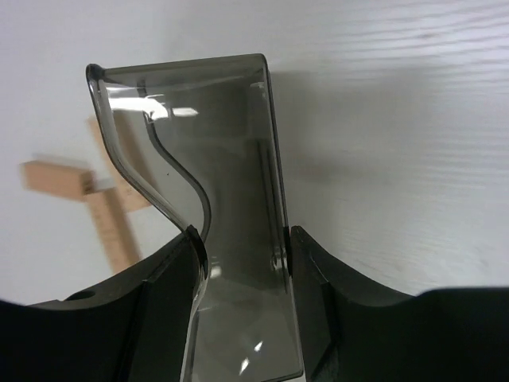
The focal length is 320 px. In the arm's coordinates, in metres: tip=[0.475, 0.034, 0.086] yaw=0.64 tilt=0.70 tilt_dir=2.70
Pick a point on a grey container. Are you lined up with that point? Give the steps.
Grey container: pixel (235, 143)
Going straight down, the gripper lands at: (245, 233)
Gap right in the picture ≈ 0.000 m
Gap up in the picture ≈ 0.044 m
Picture right, in the arm's axes = (cos(yaw), sin(yaw)) = (cos(0.64), sin(0.64)) = (0.802, 0.597)
Picture up, in the arm's axes = (-sin(yaw), cos(yaw)) = (-0.597, 0.802)
Move = gap right × picture right + gap up × picture up = 0.000 × (0.802, 0.597) + 0.044 × (-0.597, 0.802) = (-0.026, 0.035) m
Target = tip + move = (0.475, 0.034) + (-0.026, 0.035) = (0.449, 0.069) m
Length of the move = √((-0.026)² + 0.035²) = 0.044 m
Lined up (within 0.02 m)? 0.044 ≥ 0.02, so no
